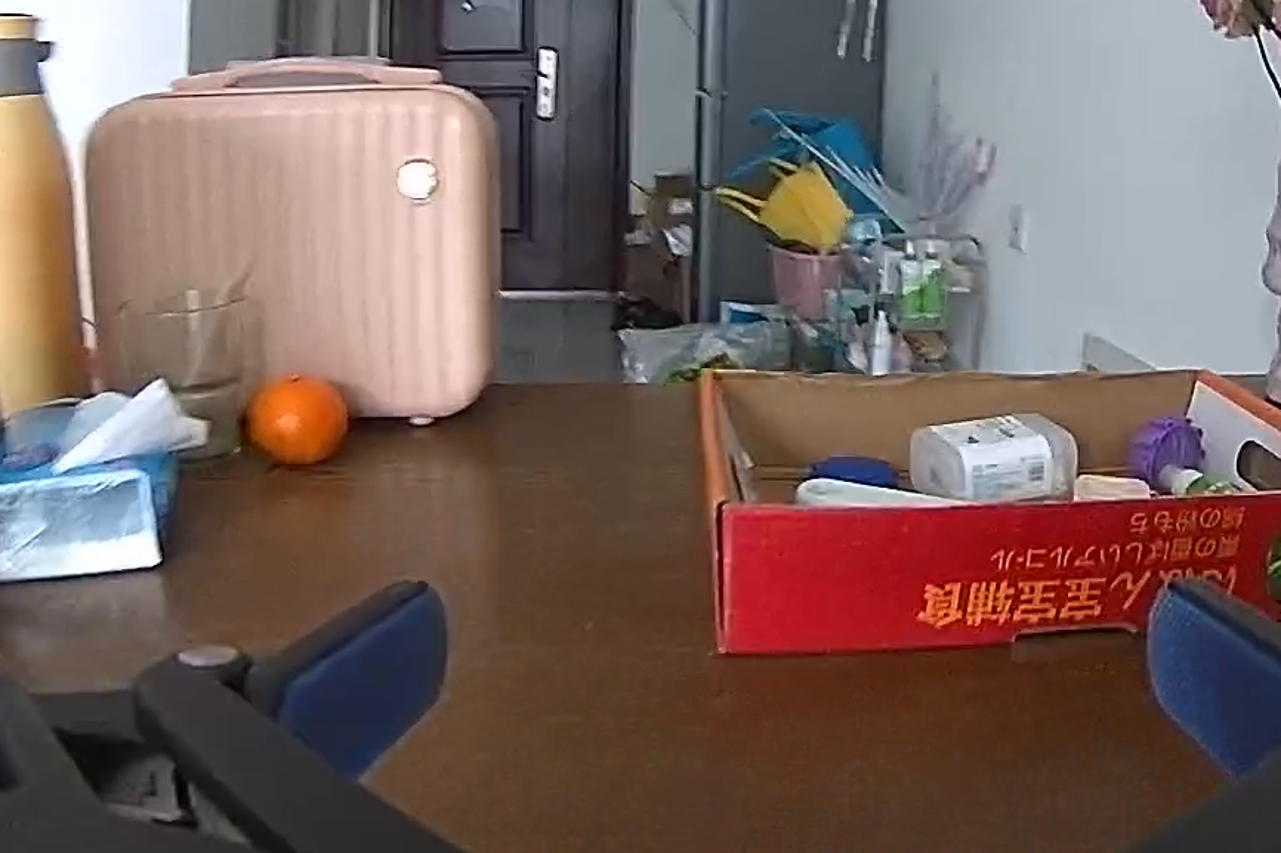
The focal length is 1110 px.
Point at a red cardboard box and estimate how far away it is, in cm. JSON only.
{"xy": [1043, 563], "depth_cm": 46.2}
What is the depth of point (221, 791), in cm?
6.9
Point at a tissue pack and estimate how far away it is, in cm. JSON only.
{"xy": [74, 495], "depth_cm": 45.9}
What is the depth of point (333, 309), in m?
0.704
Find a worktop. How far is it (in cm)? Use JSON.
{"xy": [543, 512], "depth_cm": 60.3}
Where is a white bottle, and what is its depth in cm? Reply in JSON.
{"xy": [987, 456], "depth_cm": 61.2}
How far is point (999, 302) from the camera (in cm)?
233.0
